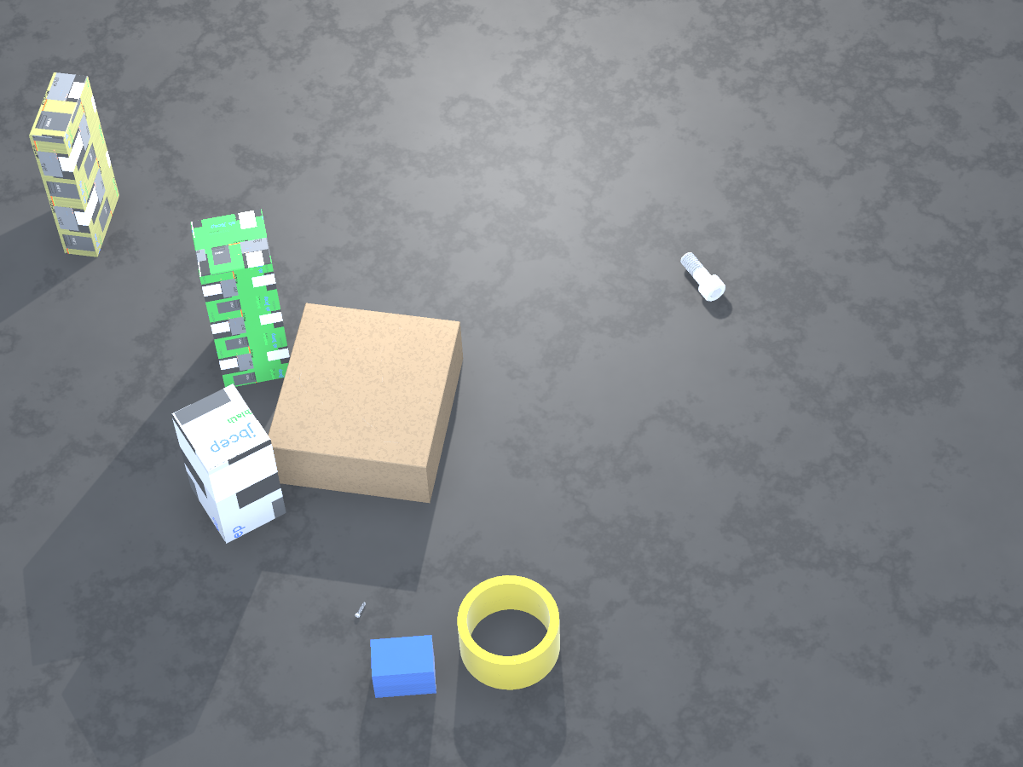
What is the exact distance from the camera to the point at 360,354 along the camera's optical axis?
2.241 metres

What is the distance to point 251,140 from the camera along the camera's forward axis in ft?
8.181

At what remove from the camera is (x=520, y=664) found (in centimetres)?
205.7

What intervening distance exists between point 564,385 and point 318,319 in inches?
10.04

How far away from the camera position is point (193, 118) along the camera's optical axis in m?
2.515

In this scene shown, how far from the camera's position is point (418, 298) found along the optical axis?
2.360m

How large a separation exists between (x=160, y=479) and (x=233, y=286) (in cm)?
21.3

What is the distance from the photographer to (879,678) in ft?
6.852

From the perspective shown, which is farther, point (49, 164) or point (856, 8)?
point (856, 8)

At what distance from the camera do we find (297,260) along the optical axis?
2.394 m

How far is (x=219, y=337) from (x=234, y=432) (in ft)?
0.494

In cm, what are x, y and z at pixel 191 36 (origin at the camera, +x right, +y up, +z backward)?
(-36.3, 39.4, -258.7)

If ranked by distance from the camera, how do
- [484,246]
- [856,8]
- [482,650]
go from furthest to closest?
[856,8] > [484,246] > [482,650]

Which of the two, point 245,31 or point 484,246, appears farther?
point 245,31

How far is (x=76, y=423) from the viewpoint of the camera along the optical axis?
2.282 metres

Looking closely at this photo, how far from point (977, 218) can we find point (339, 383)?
2.304 ft

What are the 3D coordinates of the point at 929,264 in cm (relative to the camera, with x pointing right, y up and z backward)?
(43.3, 12.3, -236.5)

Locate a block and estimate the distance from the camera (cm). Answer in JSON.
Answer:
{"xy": [402, 666], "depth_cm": 206.4}
